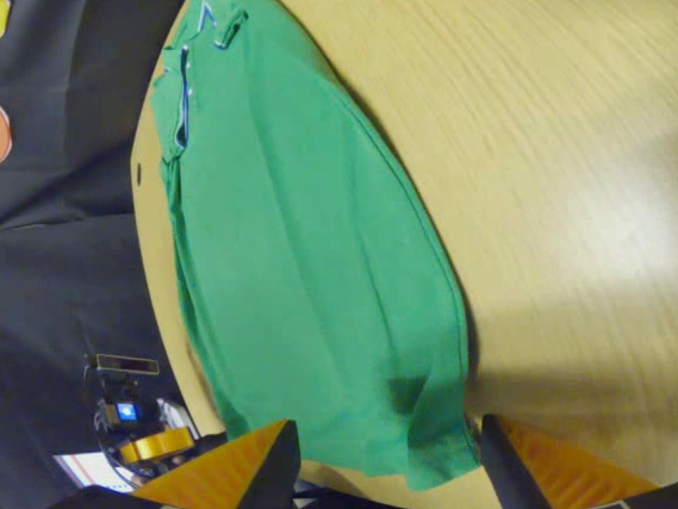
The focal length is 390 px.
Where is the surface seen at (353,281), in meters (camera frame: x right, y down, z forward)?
(0.007, 0.015, 0.185)

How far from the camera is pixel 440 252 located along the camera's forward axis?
0.142m

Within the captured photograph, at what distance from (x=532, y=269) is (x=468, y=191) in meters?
0.040

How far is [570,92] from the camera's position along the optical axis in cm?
9.4

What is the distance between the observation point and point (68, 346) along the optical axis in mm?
1019

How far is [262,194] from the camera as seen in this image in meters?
0.248

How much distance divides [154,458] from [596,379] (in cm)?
56.2

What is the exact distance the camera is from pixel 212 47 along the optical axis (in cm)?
31.8

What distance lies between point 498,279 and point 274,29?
220mm

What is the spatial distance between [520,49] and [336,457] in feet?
0.936

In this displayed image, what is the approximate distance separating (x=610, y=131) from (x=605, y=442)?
0.121 meters

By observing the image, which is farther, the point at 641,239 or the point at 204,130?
the point at 204,130

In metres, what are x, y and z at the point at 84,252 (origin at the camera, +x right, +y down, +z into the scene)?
(-0.717, -0.015, 0.901)

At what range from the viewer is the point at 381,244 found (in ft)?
0.543

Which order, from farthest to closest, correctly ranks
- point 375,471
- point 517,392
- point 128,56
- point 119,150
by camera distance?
point 119,150 > point 128,56 > point 375,471 > point 517,392

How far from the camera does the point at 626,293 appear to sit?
0.091 metres

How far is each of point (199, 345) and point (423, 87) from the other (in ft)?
1.270

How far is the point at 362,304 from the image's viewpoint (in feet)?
0.595

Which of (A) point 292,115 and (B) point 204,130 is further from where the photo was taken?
(B) point 204,130

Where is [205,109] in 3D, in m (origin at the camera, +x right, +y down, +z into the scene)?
(-0.133, -0.159, 0.335)

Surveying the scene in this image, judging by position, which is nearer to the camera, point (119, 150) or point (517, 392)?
point (517, 392)

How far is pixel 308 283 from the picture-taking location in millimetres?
217

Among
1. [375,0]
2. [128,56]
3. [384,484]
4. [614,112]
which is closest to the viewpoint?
[614,112]
